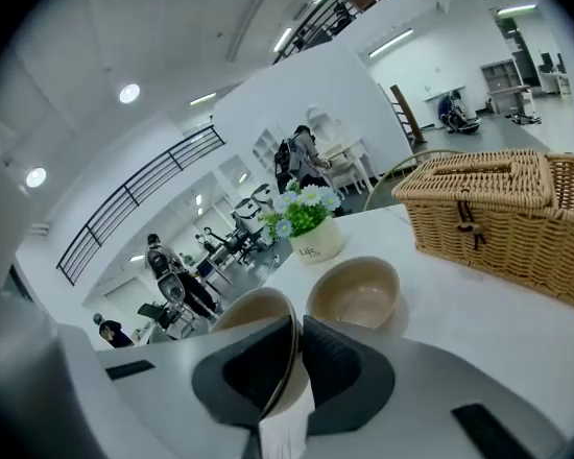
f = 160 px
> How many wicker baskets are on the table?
One
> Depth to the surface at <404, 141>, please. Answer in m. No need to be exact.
Around 1.6 m.
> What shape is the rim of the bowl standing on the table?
The rim of the bowl is round.
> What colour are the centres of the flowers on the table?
Yellow
